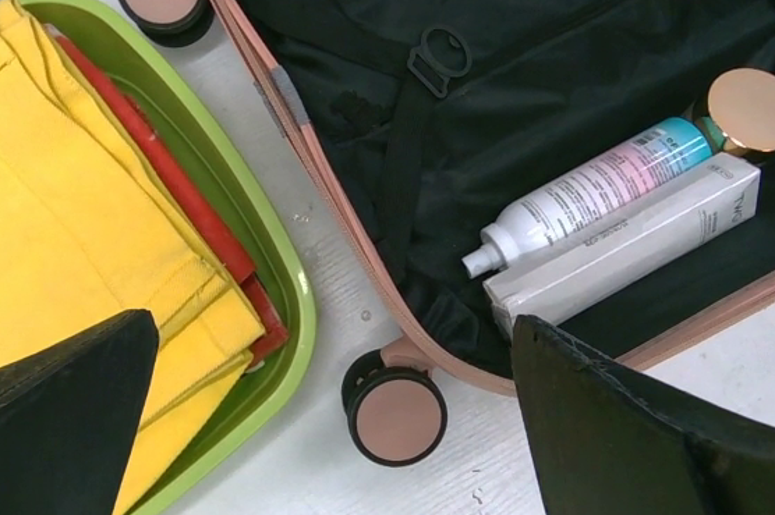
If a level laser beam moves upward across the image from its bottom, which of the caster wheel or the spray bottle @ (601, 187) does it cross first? the caster wheel
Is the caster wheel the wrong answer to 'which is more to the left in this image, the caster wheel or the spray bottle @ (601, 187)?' no
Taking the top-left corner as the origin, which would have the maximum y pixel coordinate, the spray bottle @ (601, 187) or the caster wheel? the caster wheel
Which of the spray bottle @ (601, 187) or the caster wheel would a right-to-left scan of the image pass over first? the spray bottle
